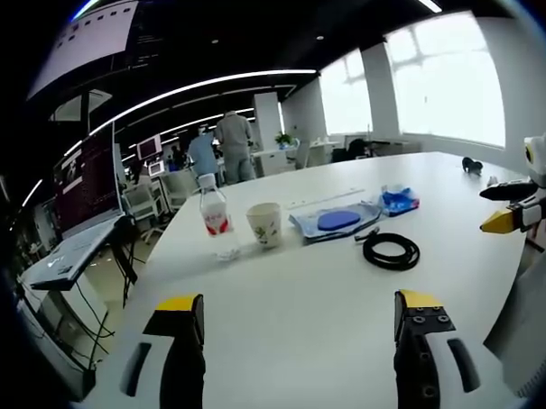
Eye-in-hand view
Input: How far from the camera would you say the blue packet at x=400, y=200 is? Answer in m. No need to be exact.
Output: 0.5 m
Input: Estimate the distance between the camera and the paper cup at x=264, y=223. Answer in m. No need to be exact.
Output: 0.4 m
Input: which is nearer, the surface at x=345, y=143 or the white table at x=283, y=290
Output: the white table at x=283, y=290
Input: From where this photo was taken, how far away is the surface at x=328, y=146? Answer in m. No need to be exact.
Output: 3.3 m
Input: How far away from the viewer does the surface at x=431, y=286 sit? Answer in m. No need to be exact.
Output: 0.2 m
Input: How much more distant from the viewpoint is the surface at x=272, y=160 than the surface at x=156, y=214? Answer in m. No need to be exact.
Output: 0.9 m
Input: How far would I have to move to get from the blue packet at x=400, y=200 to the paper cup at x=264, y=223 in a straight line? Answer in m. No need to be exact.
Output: 0.4 m
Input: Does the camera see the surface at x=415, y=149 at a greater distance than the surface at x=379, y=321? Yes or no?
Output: yes
